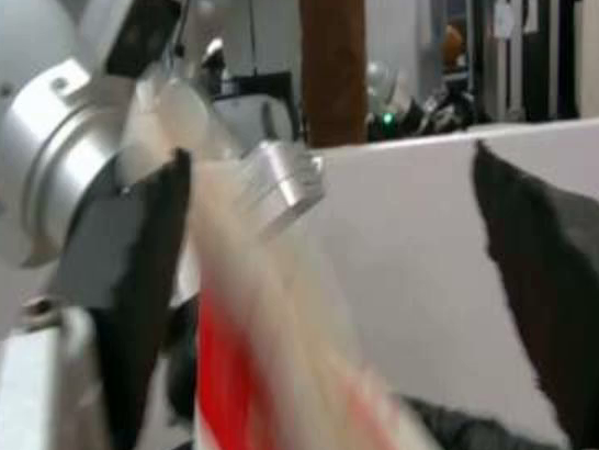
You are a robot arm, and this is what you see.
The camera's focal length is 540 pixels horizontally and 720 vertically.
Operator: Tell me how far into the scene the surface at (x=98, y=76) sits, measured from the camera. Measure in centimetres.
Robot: 28.7 centimetres
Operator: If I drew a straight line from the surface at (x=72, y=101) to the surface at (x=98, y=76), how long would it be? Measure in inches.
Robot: 0.7 inches
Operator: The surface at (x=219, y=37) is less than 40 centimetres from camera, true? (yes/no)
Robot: no
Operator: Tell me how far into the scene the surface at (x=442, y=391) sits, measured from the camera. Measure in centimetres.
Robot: 67.2 centimetres
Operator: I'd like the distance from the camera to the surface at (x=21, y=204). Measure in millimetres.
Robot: 287 millimetres
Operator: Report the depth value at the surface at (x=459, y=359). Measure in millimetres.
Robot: 662 millimetres
